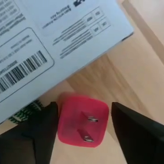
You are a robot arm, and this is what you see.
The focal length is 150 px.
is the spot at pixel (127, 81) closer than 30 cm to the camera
yes
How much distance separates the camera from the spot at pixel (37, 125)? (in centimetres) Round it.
7 cm
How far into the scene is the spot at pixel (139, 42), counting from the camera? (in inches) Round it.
6 in
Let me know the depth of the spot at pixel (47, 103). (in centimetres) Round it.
13 cm
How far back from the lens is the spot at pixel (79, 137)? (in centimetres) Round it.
10 cm
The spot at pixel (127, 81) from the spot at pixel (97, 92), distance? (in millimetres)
33 mm
